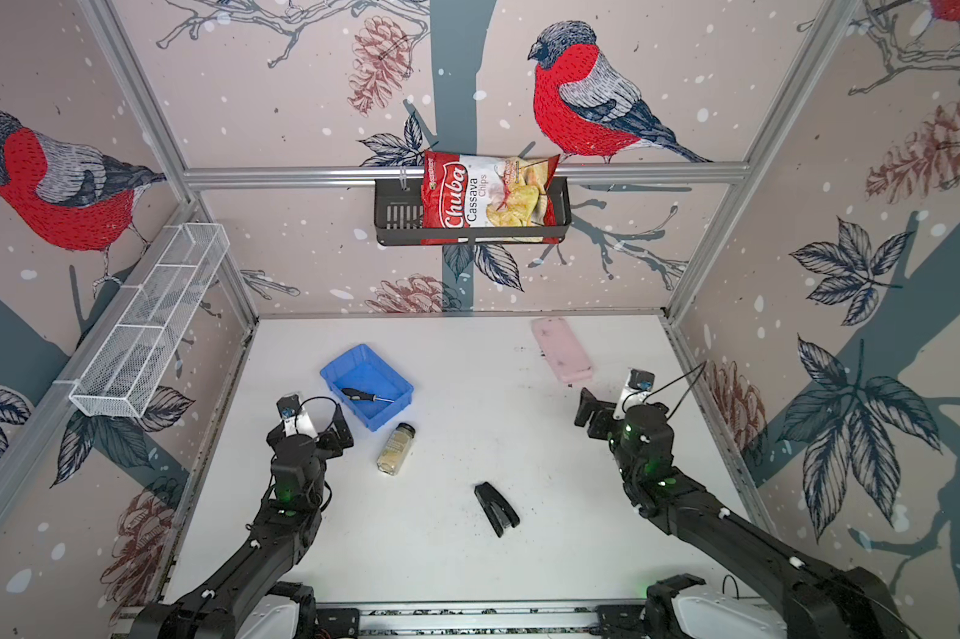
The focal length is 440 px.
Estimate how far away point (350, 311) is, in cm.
127.0
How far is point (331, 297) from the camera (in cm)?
123.1
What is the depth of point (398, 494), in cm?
92.4
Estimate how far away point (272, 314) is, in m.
1.267
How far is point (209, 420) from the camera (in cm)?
108.3
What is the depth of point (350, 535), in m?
0.861
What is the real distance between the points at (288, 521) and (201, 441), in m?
0.533
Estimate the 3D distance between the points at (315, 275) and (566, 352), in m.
0.684
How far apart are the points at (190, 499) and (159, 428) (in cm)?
18.1
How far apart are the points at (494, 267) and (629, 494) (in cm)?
69.2
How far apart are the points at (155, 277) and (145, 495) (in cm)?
41.2
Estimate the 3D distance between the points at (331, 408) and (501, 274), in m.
0.561
